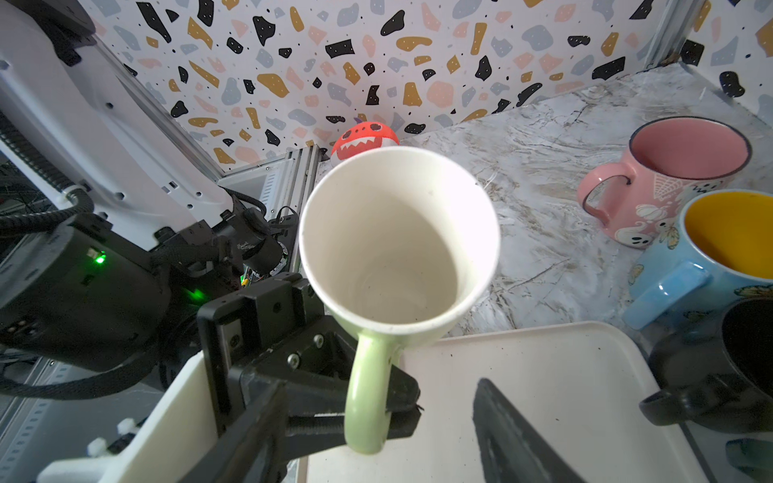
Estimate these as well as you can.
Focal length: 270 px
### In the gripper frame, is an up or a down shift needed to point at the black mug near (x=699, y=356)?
down

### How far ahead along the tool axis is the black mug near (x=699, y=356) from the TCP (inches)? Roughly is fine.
4

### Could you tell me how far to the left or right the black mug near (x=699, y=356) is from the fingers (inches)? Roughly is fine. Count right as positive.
10

